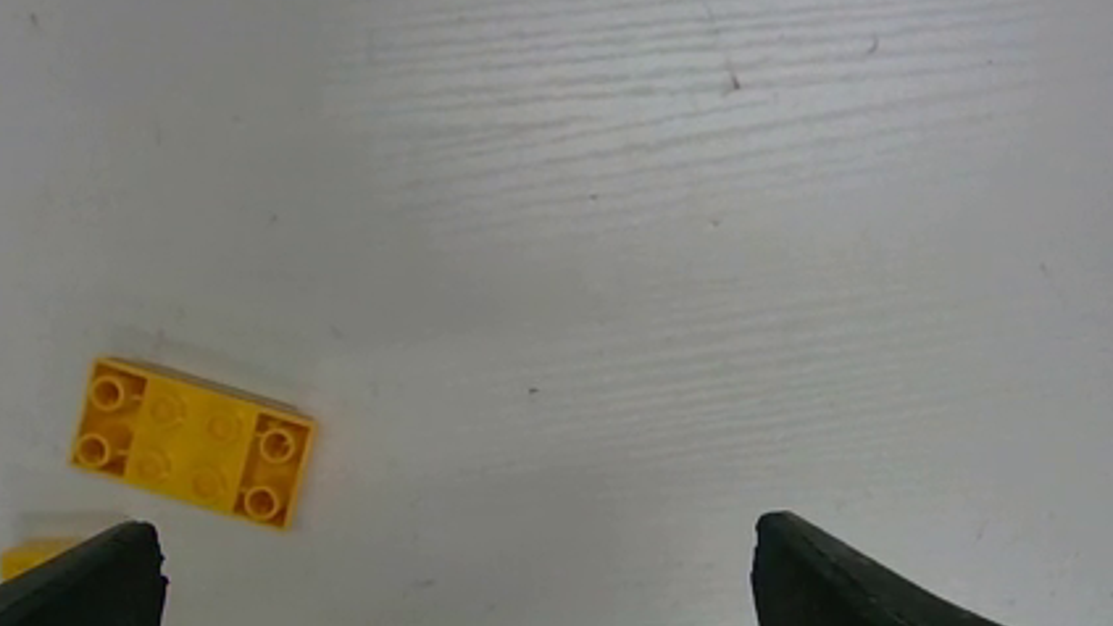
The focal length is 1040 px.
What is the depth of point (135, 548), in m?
0.140
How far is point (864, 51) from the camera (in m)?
0.277
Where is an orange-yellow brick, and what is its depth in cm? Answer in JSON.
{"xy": [180, 437], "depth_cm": 27.9}
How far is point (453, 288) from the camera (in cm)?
29.0
